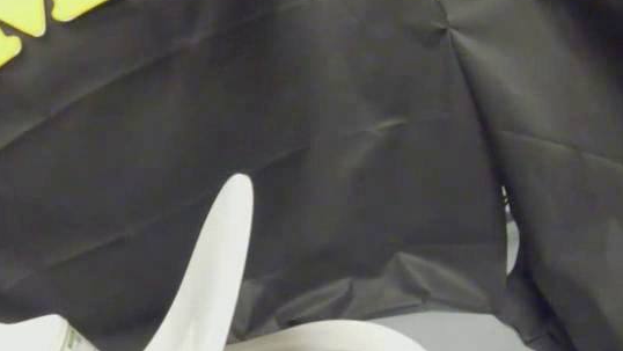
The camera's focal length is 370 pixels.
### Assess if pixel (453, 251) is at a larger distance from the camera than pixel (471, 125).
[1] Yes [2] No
1

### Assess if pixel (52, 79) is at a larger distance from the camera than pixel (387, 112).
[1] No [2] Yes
1

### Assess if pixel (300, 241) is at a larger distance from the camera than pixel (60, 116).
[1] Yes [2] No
1

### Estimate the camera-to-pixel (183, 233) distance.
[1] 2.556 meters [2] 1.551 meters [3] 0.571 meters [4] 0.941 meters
4

